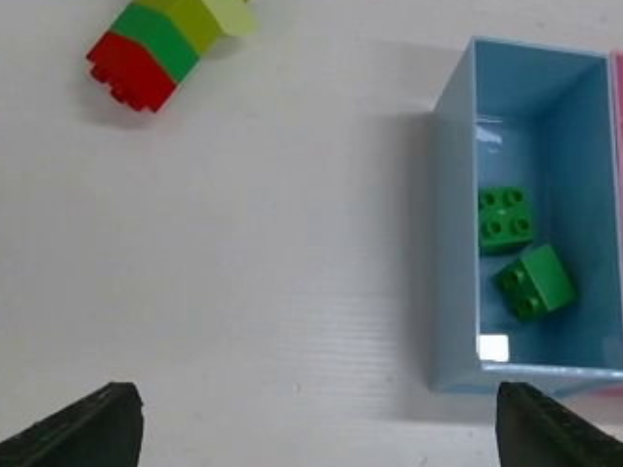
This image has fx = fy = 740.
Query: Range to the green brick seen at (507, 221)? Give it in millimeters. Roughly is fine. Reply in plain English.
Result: Somewhere near 395 millimeters.
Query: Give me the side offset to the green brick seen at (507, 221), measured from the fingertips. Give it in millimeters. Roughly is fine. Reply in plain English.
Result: Something like 95 millimeters right.
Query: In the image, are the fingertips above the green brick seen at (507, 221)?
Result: No.
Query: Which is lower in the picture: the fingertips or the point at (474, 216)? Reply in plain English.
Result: In the picture, the fingertips appear lower than the point at (474, 216).
